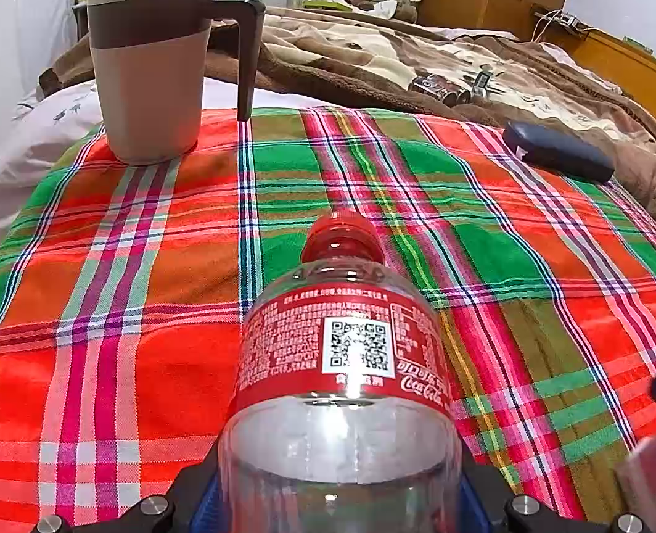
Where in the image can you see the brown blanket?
408,53
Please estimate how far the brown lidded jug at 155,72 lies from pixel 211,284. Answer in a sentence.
Pixel 211,284 lies at a distance from the brown lidded jug at 155,72 of about 14.9 centimeters.
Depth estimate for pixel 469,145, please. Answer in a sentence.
Pixel 469,145 has a depth from the camera of 32.3 centimeters.
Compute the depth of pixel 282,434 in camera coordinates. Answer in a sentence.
The distance from the camera to pixel 282,434 comes out to 6.8 centimeters.
